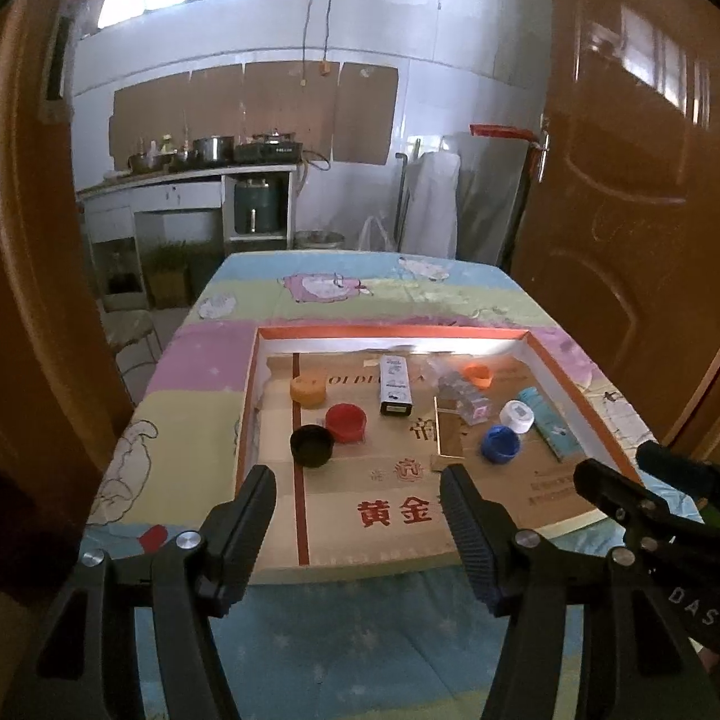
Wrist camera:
If you scanned the image starting at its left edge, which would you reach last, the white cap seen at column 516, row 415 or the red cap seen at column 347, row 420?
=> the white cap
If the red cap seen at column 347, row 420 got shoved toward the white cap seen at column 516, row 415, would it move to the right from the camera's view?
=> yes
